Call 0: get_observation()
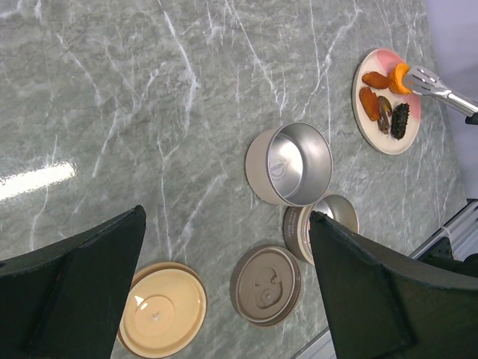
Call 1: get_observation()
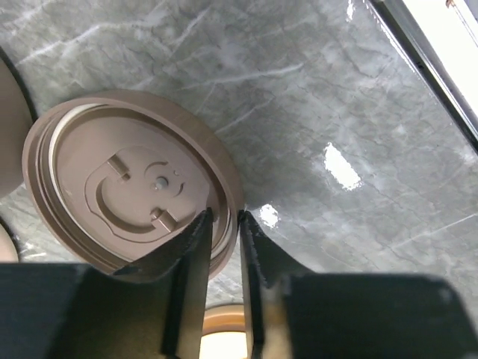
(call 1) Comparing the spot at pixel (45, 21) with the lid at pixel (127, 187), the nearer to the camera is the spot at pixel (45, 21).
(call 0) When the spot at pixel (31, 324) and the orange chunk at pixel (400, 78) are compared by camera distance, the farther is the orange chunk at pixel (400, 78).
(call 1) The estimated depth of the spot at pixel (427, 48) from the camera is 10.5 cm.
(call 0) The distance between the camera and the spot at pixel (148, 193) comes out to 35.9 cm.
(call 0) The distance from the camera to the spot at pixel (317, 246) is 13.4 cm.
